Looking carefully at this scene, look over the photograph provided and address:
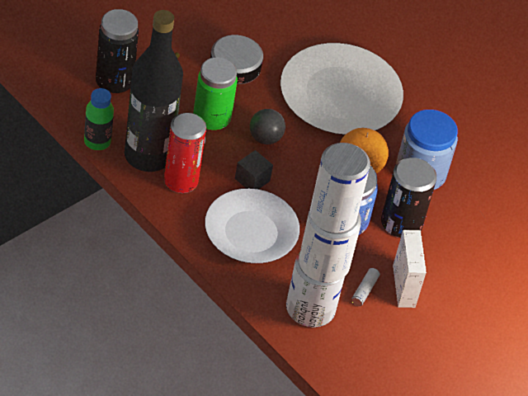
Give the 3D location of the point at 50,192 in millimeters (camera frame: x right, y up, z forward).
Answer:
(-433, 11, 3875)

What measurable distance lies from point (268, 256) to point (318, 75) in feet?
1.321

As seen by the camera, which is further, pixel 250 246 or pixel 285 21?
pixel 285 21

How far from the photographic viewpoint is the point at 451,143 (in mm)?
2936

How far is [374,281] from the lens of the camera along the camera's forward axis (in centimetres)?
286.0

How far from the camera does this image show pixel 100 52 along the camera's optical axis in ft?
9.841

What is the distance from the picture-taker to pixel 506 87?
10.410 ft

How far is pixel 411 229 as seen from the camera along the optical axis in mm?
2919

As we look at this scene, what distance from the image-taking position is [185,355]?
3762mm

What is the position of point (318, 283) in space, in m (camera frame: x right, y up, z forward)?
(0.077, -0.122, 2.726)

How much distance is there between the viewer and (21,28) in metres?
3.124

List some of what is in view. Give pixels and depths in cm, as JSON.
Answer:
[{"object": "battery", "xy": [365, 287], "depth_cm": 284.6}, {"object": "can", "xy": [185, 153], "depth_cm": 286.5}]

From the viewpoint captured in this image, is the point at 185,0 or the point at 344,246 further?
the point at 185,0

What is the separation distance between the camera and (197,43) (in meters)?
3.151

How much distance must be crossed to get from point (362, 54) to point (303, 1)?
0.159 metres

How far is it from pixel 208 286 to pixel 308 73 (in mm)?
467

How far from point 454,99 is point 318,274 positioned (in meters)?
0.561

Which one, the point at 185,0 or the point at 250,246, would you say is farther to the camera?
the point at 185,0
